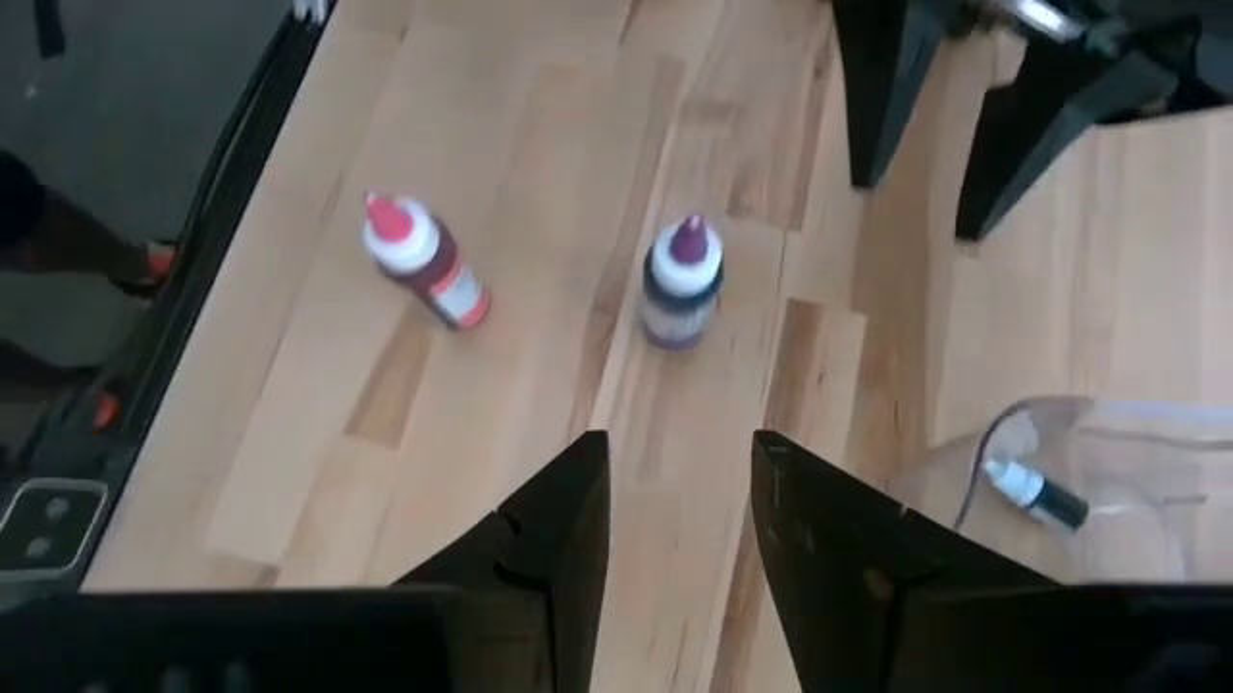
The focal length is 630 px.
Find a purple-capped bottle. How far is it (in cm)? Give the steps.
Pixel: (682, 268)
Endpoints: (645, 279), (719, 285)
Apparent span = sqrt((719 - 645)**2 + (285 - 279)**2) = 74 px
Actual span ~ 3.1 cm
Distance = focal length * actual span / apparent span = 630 * 3.1 / 74 = 26.4 cm
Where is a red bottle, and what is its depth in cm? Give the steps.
Pixel: (409, 241)
Endpoints: (402, 282), (448, 232)
Apparent span = sqrt((448 - 402)**2 + (282 - 232)**2) = 68 px
Actual span ~ 2.9 cm
Distance = focal length * actual span / apparent span = 630 * 2.9 / 68 = 26.9 cm
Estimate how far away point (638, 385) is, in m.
0.333
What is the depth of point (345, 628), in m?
0.035
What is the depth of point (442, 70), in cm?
38.6
